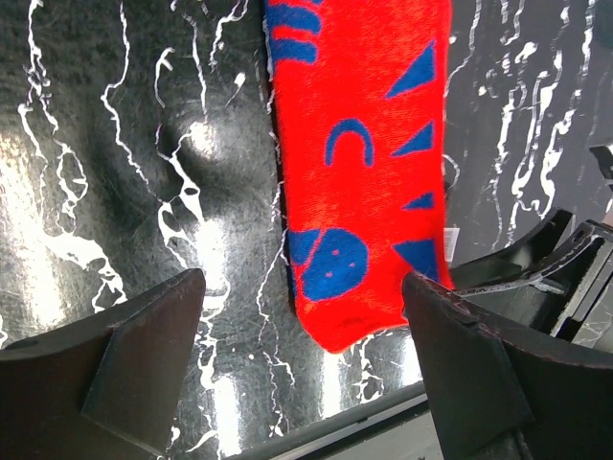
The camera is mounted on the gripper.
the spot at 248,281 observed depth (centimetres): 23.7
more distant: the spot at 208,82 or the spot at 380,441: spot at 380,441
lens-to-spot at 477,340 distance (centimetres): 8.6
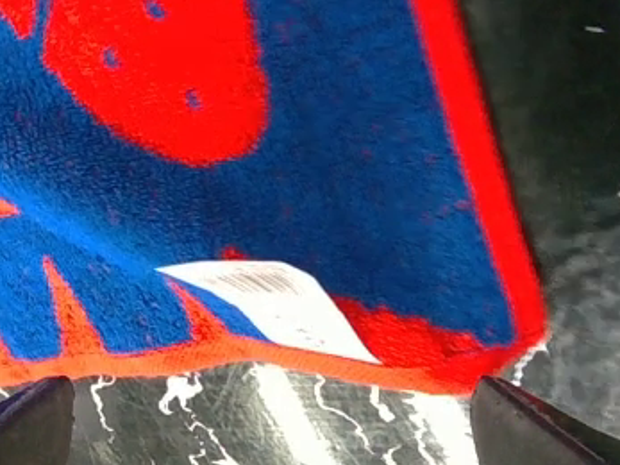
the spot at 90,77 observed depth (centimetres): 15.9
more distant: the spot at 93,419 or the spot at 95,222: spot at 93,419
lens-to-spot at 526,74 distance (centimetres): 13.2
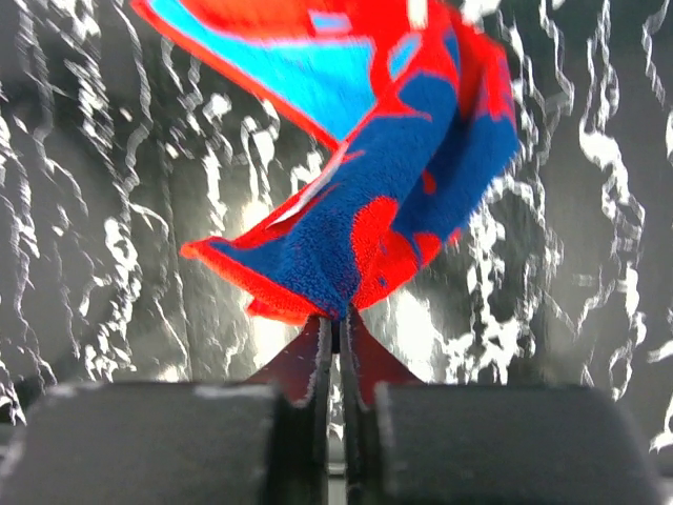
the spot at 184,89 observed depth (centimetres): 32.6
lens-to-spot at 198,160 distance (centimetres): 33.5
